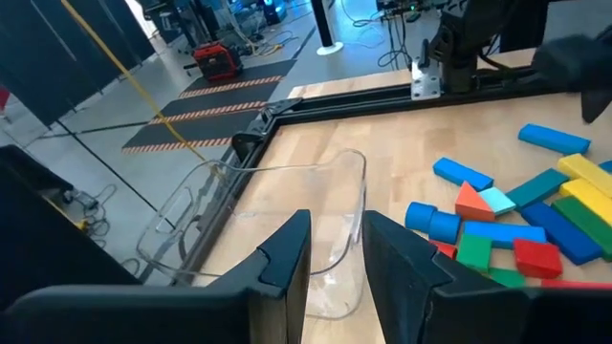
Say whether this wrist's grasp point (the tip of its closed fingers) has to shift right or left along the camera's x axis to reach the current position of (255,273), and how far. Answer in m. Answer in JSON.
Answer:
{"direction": "left", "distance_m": 0.021}

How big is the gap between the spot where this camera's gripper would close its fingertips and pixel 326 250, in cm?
29.6

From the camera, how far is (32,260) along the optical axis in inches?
43.47

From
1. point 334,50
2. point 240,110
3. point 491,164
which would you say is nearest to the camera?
point 491,164

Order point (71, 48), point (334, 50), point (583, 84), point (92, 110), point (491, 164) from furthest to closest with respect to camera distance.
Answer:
1. point (92, 110)
2. point (71, 48)
3. point (334, 50)
4. point (491, 164)
5. point (583, 84)

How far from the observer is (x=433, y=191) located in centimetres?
41.6

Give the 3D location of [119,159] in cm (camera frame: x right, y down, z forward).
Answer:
(-185.0, -16.0, 300.2)

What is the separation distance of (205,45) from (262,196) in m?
3.727

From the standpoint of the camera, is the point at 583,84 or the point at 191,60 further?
the point at 191,60

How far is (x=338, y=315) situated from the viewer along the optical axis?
1.073 feet

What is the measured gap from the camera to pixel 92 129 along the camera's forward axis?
12.843 feet

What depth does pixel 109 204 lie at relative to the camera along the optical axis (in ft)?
7.959

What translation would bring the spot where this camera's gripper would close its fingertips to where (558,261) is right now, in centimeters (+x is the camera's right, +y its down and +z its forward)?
(22.2, 6.1, 17.4)

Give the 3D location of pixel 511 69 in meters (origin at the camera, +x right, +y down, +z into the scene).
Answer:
(0.352, -0.185, 0.533)

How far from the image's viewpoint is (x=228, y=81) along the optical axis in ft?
12.107

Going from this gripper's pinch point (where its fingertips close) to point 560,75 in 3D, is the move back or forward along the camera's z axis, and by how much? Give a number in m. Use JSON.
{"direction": "forward", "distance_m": 0.166}

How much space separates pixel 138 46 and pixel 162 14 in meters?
0.964

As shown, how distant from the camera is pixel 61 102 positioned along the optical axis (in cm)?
423.1

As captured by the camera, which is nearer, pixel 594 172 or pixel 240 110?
pixel 594 172

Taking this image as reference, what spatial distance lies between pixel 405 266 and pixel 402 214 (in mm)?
349

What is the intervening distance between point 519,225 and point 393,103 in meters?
0.320

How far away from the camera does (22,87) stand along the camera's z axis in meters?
3.866

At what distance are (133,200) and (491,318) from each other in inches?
105.80

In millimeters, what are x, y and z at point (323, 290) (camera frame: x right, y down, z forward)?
(17, 132, 353)

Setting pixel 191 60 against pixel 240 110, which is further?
pixel 191 60

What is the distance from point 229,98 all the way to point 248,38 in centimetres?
172.2

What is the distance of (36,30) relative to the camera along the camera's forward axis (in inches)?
155.19
